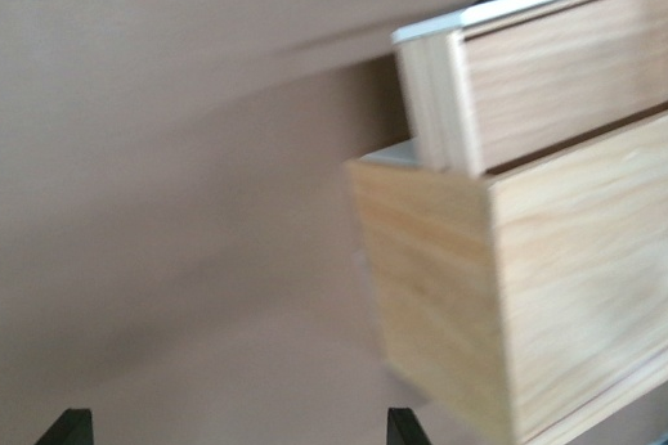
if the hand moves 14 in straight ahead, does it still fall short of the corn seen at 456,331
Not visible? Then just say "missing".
missing
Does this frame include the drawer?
yes
